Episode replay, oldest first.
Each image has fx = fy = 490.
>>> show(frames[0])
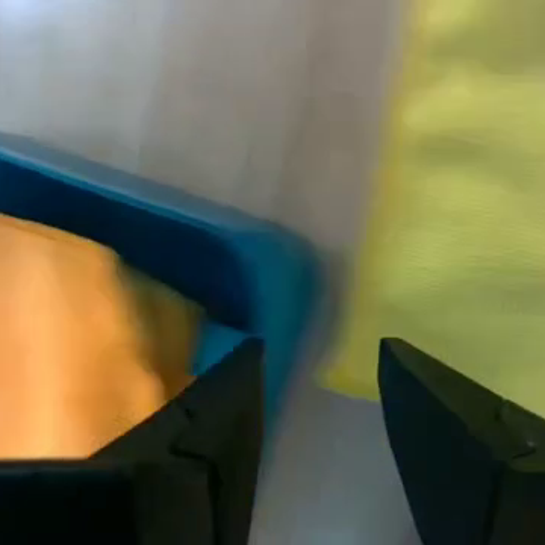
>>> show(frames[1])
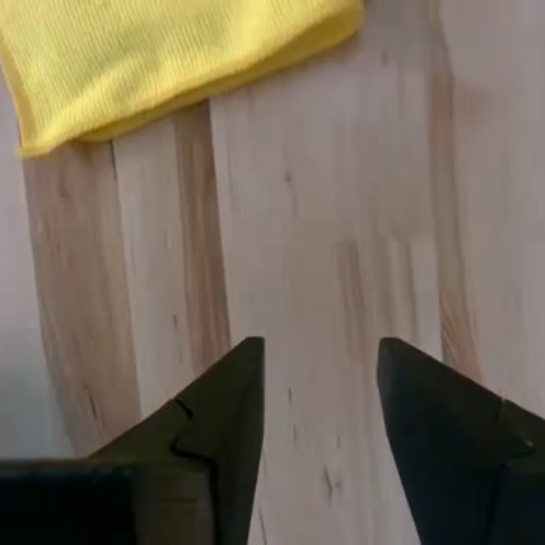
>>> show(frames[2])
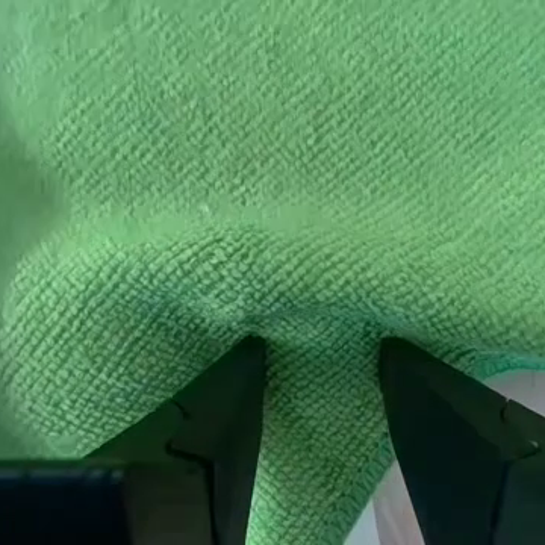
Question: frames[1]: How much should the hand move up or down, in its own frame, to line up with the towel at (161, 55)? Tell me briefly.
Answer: Move 7.3 centimeters up.

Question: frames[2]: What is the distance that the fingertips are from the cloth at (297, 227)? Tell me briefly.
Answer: My estimate: 3.1 centimeters.

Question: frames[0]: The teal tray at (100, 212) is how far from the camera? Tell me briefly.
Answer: Maybe 18.5 centimeters.

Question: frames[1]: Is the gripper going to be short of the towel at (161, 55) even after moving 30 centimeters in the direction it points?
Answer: No

